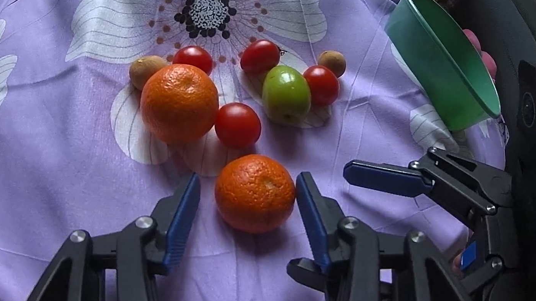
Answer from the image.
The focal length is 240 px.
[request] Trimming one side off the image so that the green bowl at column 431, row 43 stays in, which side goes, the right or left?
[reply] left
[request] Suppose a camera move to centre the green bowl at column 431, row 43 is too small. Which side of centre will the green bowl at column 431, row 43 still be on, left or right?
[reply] right
